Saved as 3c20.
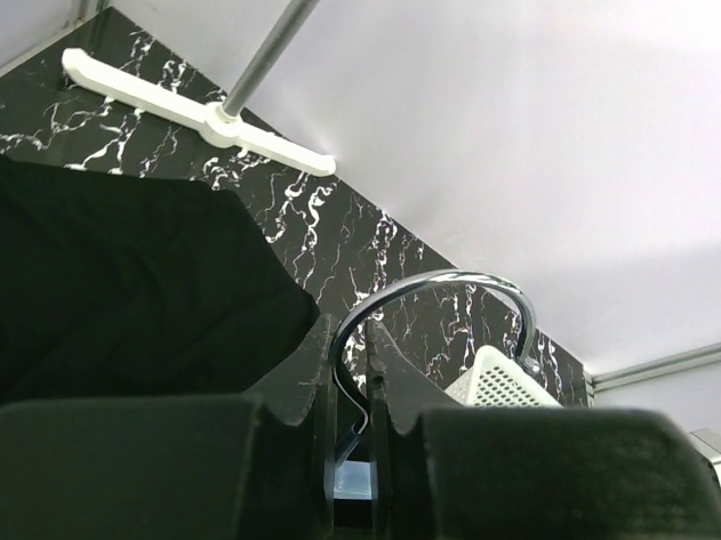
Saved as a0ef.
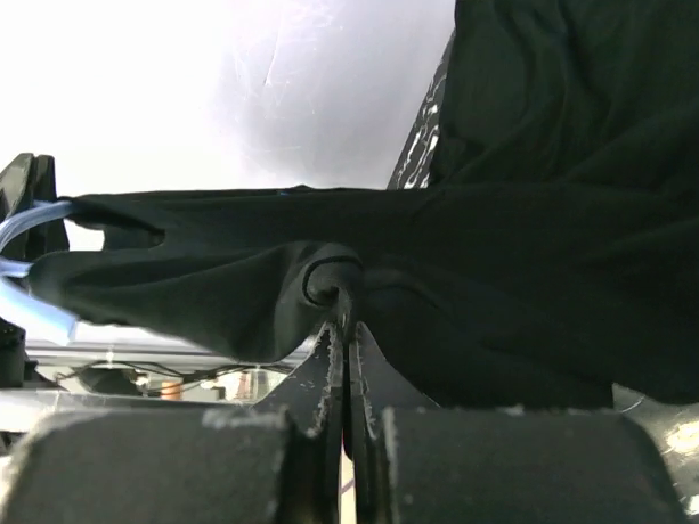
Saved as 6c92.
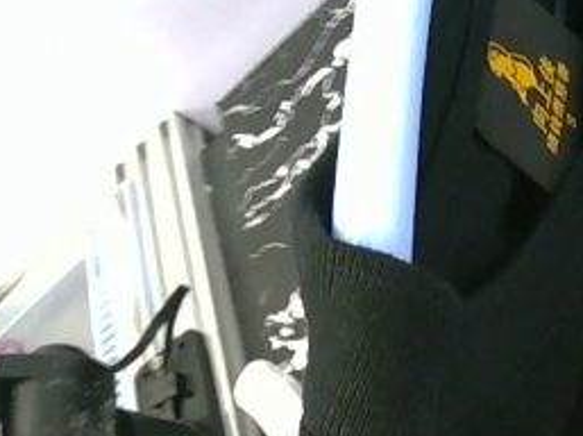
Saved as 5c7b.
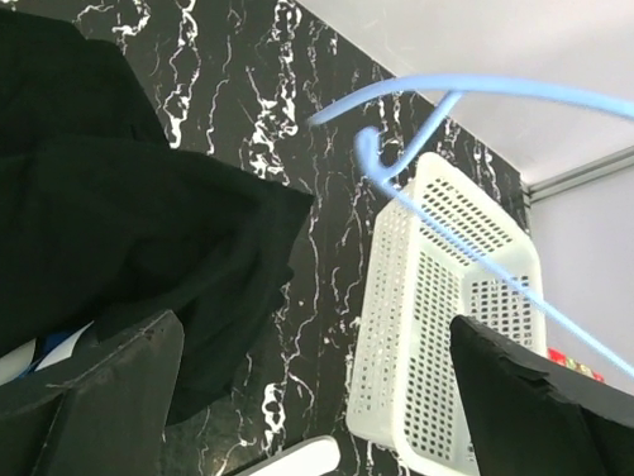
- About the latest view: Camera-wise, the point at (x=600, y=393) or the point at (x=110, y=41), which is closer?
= point at (x=600, y=393)
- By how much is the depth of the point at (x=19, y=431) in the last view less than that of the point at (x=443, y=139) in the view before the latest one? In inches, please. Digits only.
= 4.2
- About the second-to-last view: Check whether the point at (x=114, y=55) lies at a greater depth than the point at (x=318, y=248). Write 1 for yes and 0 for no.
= 1
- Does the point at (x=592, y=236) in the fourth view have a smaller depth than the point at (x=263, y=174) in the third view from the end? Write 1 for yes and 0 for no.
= 0
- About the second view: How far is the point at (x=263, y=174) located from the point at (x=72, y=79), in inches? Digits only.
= 10.5
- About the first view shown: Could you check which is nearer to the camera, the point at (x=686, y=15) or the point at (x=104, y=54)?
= point at (x=686, y=15)
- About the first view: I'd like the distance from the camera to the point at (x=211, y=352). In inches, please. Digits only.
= 19.0
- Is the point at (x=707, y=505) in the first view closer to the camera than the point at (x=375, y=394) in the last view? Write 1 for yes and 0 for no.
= 1
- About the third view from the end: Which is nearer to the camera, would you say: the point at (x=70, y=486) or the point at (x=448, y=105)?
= point at (x=70, y=486)
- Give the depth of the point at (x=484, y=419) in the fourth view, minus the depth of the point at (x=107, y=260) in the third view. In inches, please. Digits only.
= -25.1
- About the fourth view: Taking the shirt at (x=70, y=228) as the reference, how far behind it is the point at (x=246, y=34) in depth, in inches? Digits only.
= 11.8
